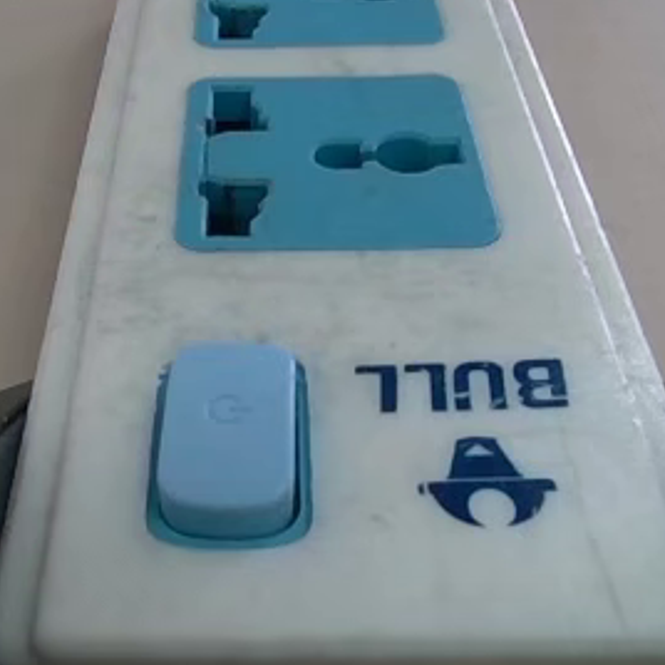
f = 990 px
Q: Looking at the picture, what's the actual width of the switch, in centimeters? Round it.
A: 1
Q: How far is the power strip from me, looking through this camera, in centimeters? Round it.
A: 7
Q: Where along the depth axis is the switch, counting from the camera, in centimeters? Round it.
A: 8
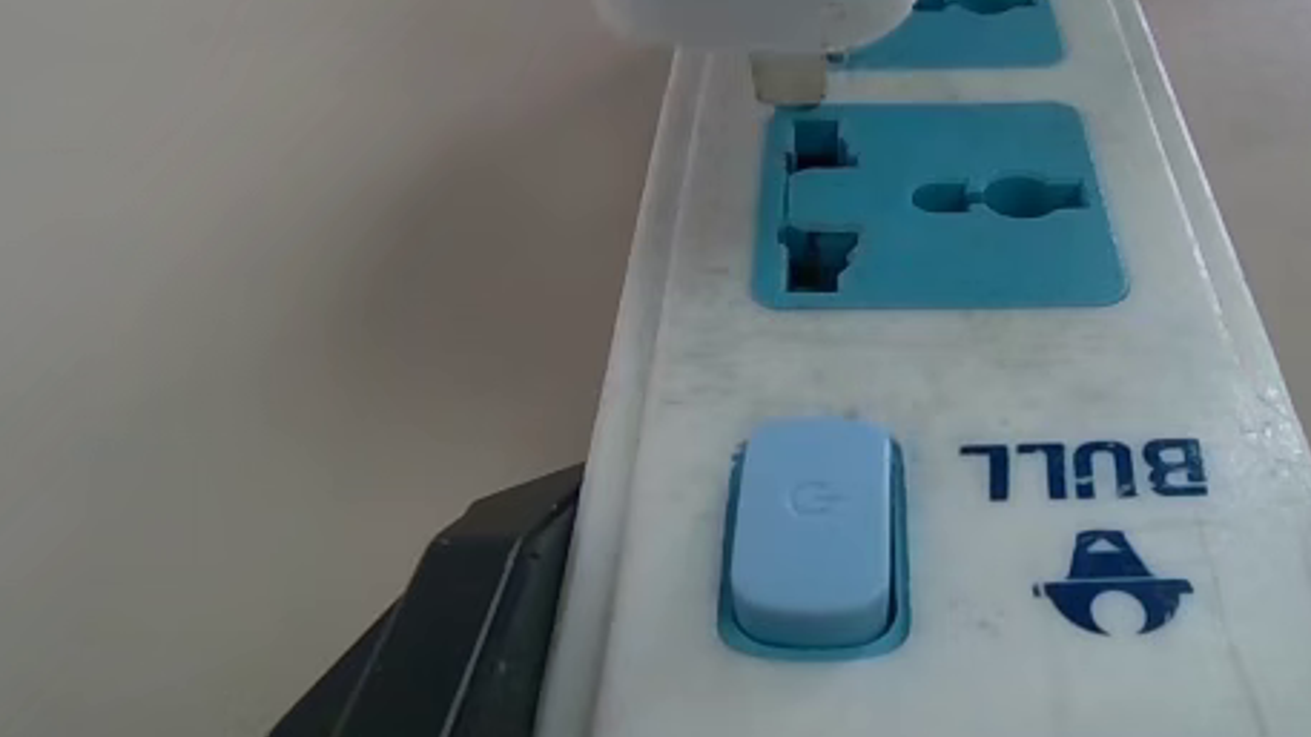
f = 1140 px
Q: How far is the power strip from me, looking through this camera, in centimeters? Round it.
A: 7
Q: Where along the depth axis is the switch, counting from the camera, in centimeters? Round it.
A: 8
